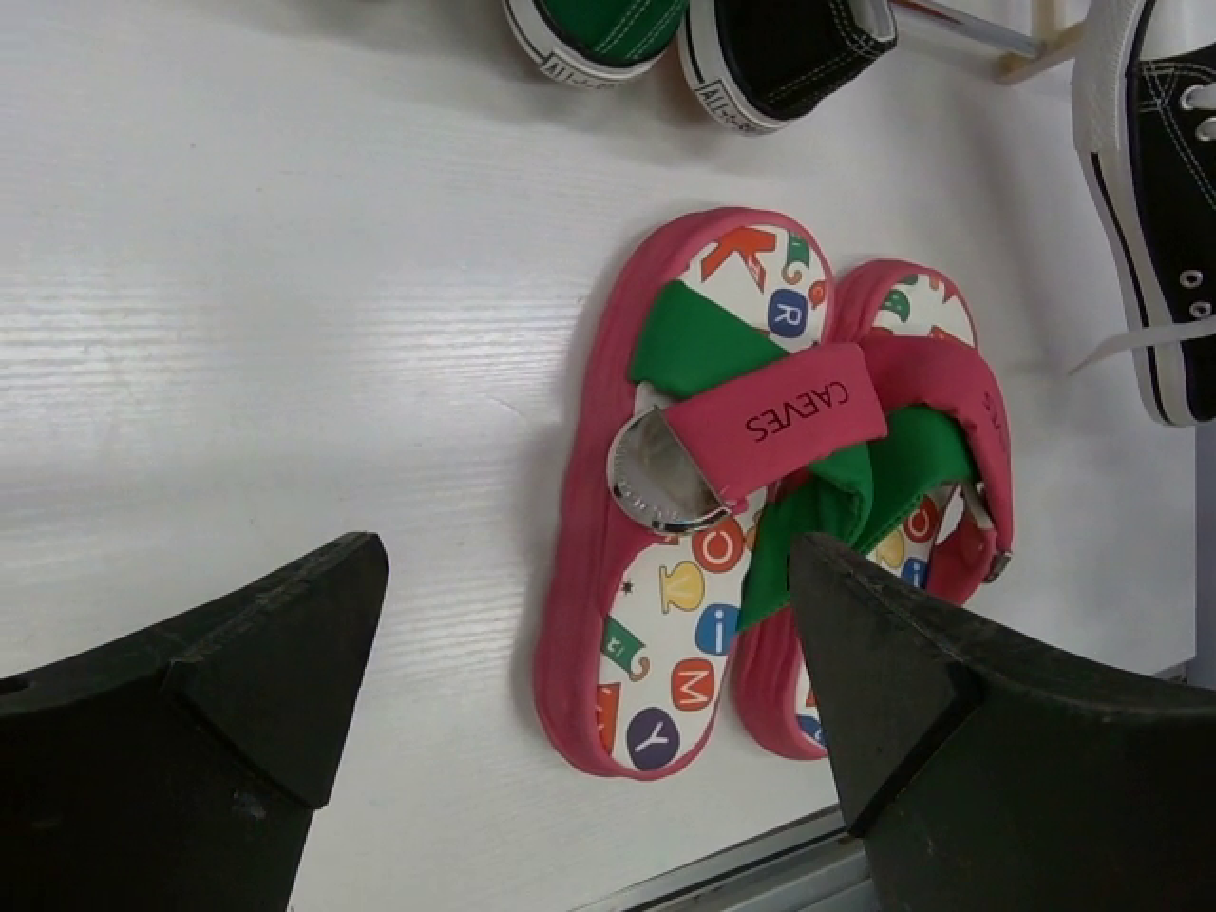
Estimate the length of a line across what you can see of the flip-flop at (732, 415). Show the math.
True size ≈ 24.4 cm
Opposite edges: (660, 775), (773, 212)
Apparent size = √((773 - 660)² + (775 - 212)²) = 574 px
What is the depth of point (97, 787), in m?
0.07
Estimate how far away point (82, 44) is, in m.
0.23
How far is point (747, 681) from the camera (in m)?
0.35
